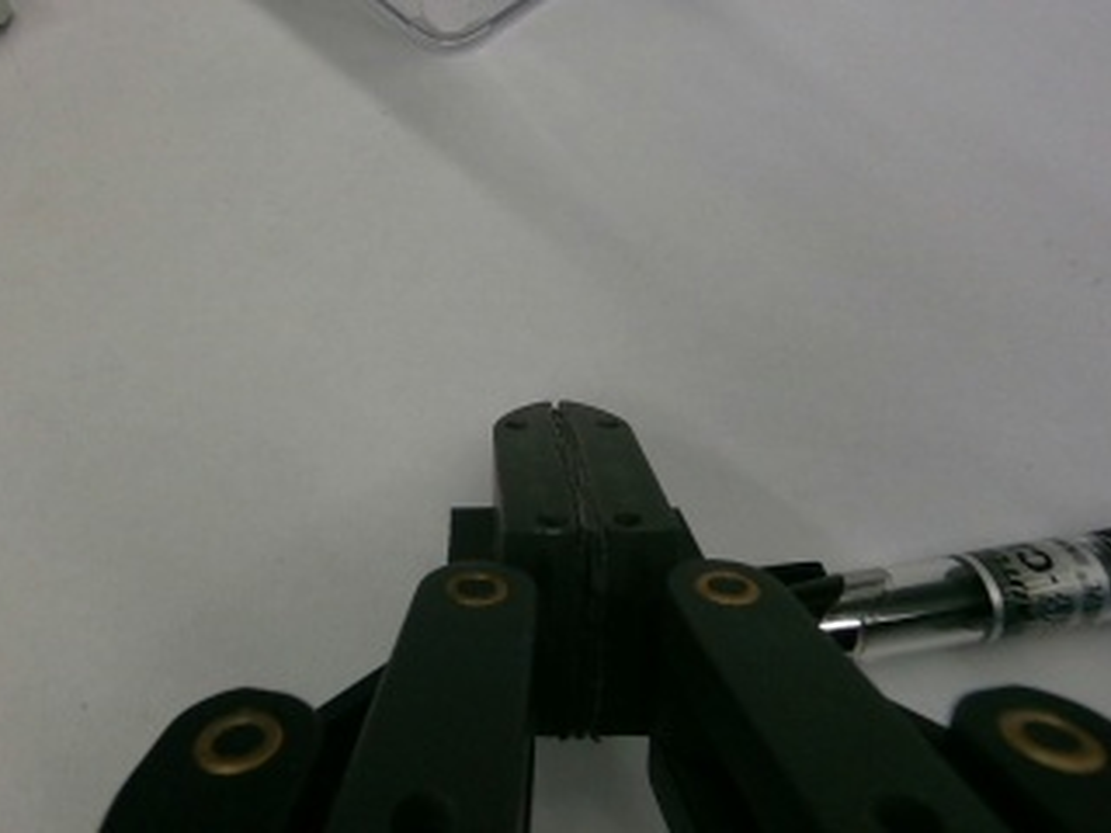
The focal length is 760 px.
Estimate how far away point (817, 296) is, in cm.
12.5
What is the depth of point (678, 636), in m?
0.068
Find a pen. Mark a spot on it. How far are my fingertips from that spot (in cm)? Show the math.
Where the fingertips would meet: pixel (551, 460), depth ≈ 11.2 cm
Pen: pixel (1046, 584), depth ≈ 9.8 cm
Ahead = object depth − fingertip depth = 9.8 − 11.2 = -1.4 cm
Right of the fingertips ≈ 6.4 cm
Down from the fingertips ≈ 1.6 cm
Straight-line distance = √(ahead² + right² + down²) = √((-1.4)² + 6.4² + 1.6²) = 6.7 cm
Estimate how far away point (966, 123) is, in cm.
13.8
